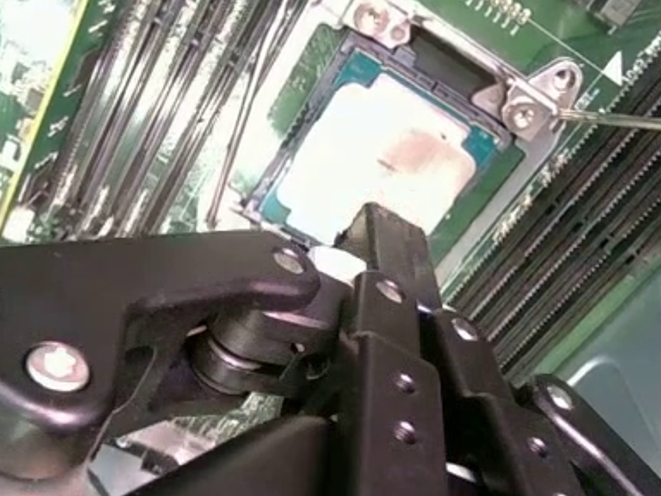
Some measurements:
Based on this photo, what's the distance between the point at (474, 495) and the point at (171, 348)? [millimetres] No need to be exact. 49 mm.
How far away does the point at (33, 381) sit from the point where this was shot? [millimetres] No need to be exact. 68 mm.
distance camera the point at (508, 30)
[millimetres] No need to be exact. 175 mm.
How far is the point at (605, 78) away from the point at (508, 30)? [millimetres] No need to be exact. 29 mm.
Tell me if the point at (474, 495) is beyond 140 mm from the camera. Reply YES or NO. NO.
By what amount is the point at (86, 198) deeper than the point at (171, 348)? [millimetres] No need to be exact. 93 mm.
Can you tell how far the point at (605, 78) is from the camera? [millimetres] No need to be exact. 181 mm.
